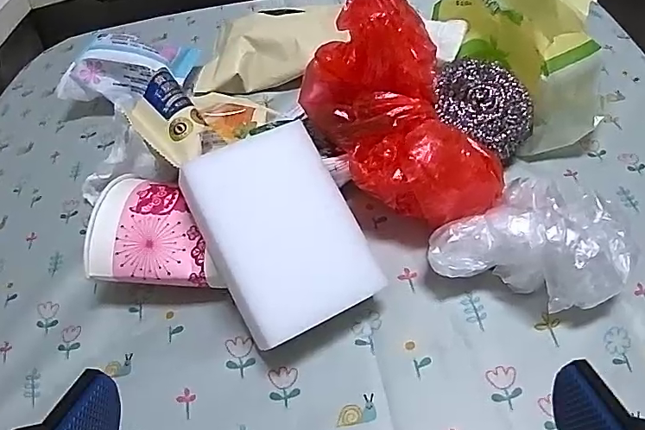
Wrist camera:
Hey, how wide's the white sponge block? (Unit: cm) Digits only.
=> 7.0
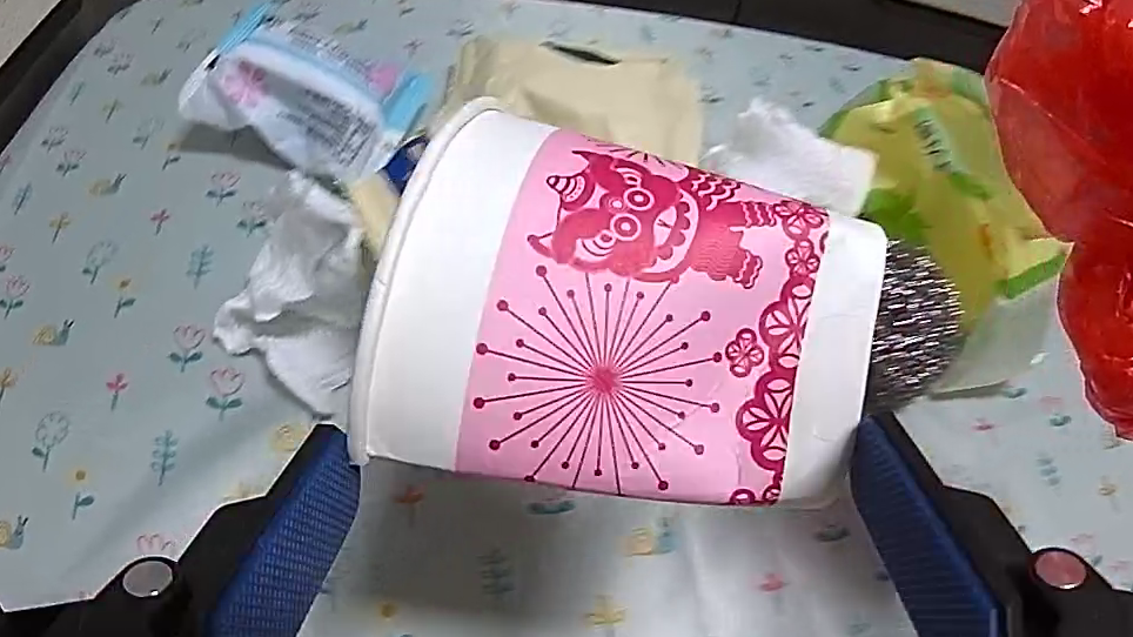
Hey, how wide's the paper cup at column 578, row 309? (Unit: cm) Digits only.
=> 5.8
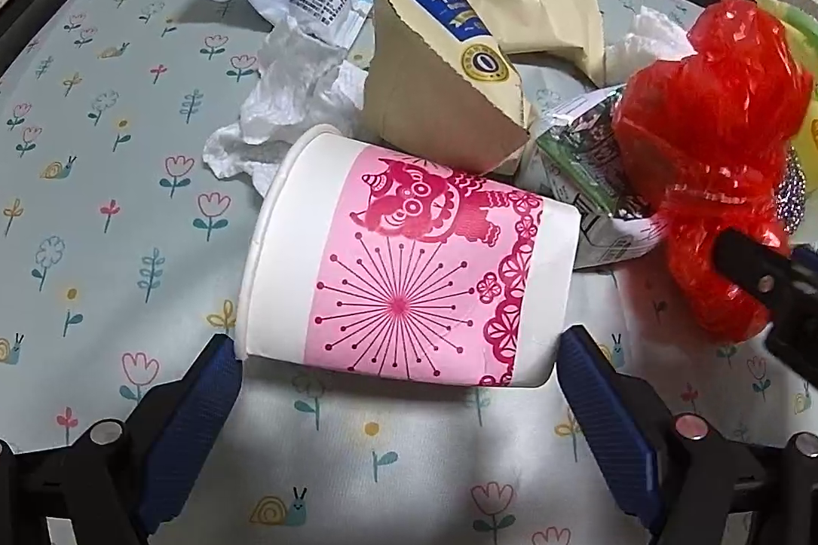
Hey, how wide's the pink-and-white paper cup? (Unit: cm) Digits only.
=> 5.9
